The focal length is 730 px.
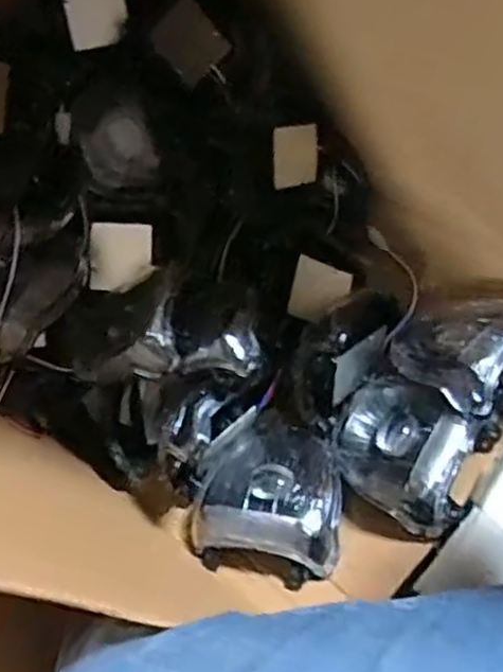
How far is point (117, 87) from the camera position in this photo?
74.4 cm

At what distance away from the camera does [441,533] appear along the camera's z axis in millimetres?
631

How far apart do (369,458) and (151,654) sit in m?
0.277

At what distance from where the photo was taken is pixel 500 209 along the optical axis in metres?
0.654

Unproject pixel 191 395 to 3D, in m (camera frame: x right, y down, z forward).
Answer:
(-0.054, 0.051, 0.662)

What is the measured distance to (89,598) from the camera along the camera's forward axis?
418 millimetres

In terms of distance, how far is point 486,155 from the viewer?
2.003 feet

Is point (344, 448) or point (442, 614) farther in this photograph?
point (344, 448)

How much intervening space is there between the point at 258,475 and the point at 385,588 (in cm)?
14.5

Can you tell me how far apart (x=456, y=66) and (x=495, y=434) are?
32.2 cm

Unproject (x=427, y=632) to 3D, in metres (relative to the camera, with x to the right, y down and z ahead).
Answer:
(0.114, 0.188, 0.496)

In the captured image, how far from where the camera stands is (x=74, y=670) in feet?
1.500

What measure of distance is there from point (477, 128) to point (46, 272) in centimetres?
42.8

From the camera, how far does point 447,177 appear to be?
2.184 ft

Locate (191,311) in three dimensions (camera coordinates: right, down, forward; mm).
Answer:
(-57, -26, 697)

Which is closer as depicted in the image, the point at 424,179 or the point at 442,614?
the point at 442,614

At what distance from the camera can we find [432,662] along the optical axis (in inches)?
18.82

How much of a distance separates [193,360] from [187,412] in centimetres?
4.8

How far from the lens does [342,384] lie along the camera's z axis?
709mm

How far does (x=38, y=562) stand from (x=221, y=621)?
126 millimetres
